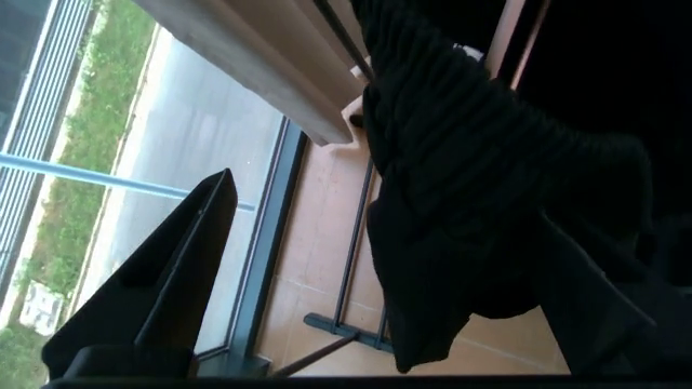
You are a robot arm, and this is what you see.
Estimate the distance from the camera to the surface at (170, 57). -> 856 millimeters
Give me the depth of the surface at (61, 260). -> 779 millimeters
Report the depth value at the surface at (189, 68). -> 906 millimeters
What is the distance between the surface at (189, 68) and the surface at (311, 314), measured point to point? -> 916 millimeters
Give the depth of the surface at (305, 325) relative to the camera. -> 1323 millimeters
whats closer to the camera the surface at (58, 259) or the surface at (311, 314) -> the surface at (58, 259)
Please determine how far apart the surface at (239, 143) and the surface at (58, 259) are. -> 575 millimeters
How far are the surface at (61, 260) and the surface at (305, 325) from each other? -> 809 millimeters
